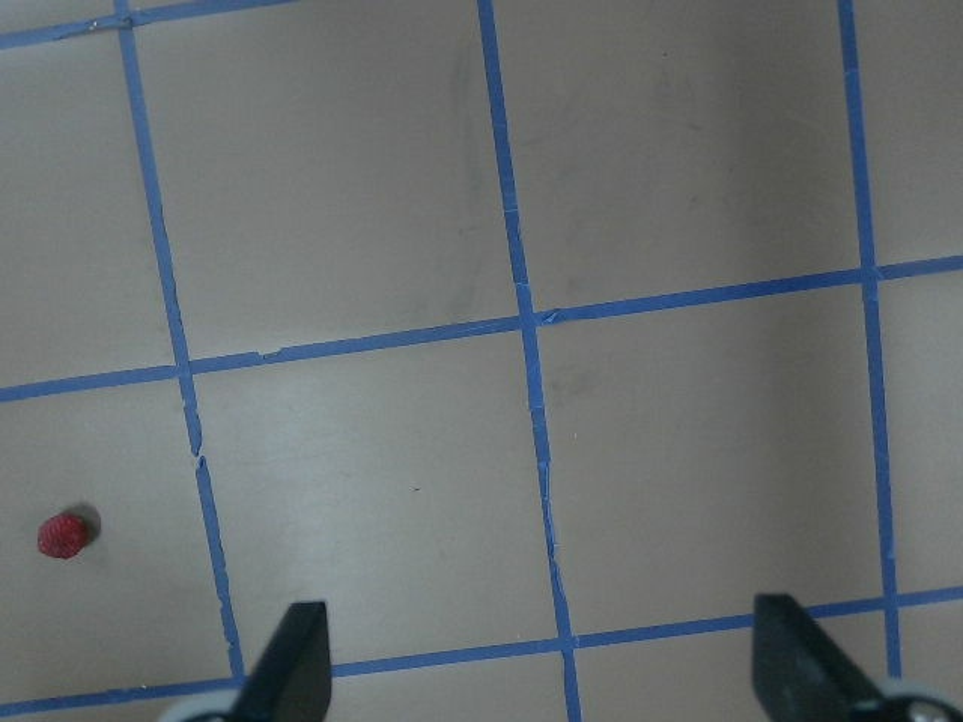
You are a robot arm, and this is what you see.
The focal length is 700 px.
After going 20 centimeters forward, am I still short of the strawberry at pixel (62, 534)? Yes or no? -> yes
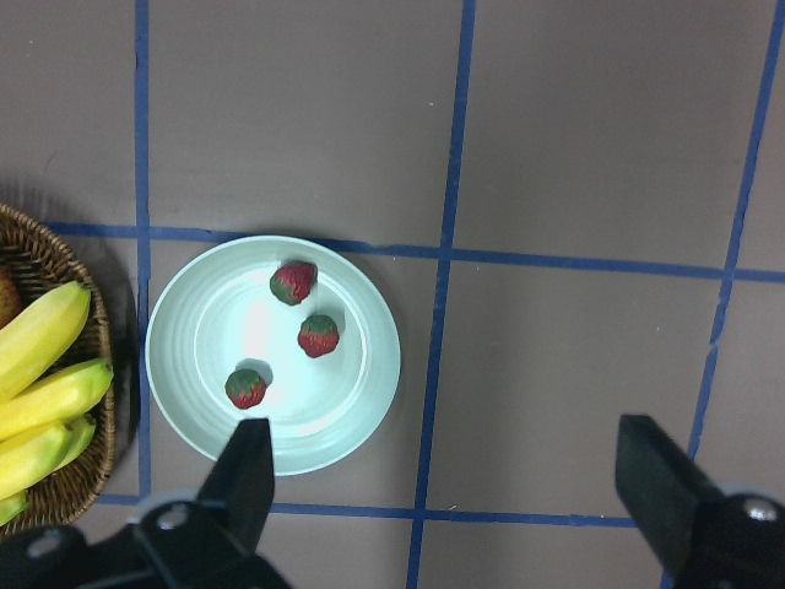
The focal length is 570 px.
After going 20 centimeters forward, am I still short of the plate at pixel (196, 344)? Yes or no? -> yes
